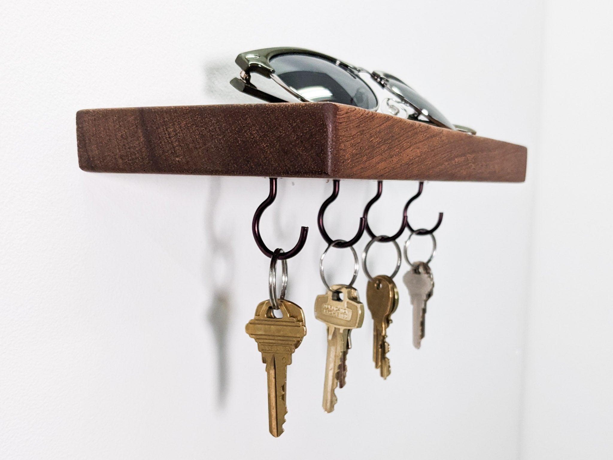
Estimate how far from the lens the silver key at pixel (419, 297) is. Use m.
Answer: 0.474 m
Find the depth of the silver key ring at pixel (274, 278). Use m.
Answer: 0.348 m
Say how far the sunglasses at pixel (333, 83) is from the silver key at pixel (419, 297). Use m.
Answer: 0.171 m
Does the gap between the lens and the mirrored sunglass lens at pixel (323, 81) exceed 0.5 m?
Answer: no
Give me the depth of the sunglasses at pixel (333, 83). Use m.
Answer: 0.345 m
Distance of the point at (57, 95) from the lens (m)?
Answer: 0.319 m
